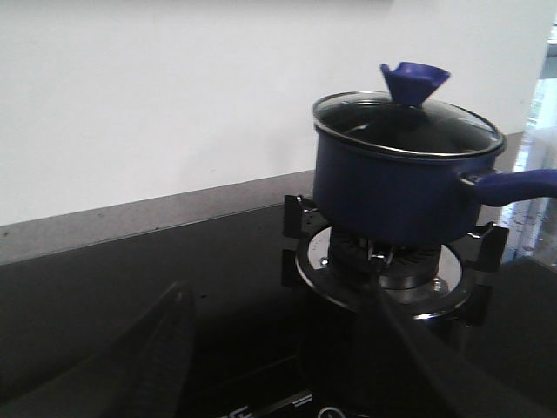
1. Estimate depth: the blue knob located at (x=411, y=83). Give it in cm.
36.5 centimeters
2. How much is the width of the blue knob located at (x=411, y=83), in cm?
4.5 centimeters
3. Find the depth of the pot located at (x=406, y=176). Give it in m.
0.335 meters
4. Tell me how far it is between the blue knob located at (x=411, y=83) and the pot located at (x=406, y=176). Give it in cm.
8.6 centimeters
